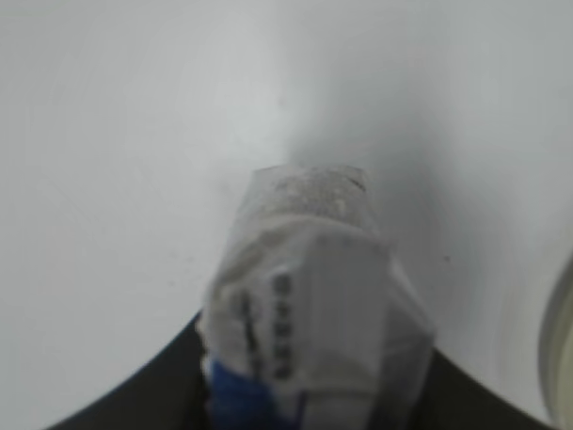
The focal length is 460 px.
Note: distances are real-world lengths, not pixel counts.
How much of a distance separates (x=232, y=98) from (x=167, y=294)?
0.363 feet

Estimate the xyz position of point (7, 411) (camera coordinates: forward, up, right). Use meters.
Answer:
(0.274, -0.113, -0.161)

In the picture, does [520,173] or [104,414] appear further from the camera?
[520,173]

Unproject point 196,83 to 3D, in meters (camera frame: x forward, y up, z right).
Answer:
(0.228, 0.065, -0.045)

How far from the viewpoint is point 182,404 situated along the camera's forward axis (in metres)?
0.070

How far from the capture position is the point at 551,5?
209 millimetres

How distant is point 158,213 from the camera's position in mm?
243

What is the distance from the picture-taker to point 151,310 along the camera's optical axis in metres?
0.255

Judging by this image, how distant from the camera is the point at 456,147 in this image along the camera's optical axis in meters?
0.226

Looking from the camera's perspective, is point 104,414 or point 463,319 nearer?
point 104,414

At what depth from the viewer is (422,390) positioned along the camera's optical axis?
0.073 metres

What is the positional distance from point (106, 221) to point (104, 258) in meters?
0.020

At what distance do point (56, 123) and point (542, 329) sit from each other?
27.0 cm

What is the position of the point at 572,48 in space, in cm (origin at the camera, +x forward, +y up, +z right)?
(21.2, 7.7, 13.3)

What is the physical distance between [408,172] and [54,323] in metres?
0.208

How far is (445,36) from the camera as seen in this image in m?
0.215

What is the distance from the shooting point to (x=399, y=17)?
21.5 cm

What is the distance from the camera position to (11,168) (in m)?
0.244

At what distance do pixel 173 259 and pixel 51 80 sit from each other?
0.357ft

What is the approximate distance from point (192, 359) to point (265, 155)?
0.160 meters

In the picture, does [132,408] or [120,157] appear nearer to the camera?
[132,408]
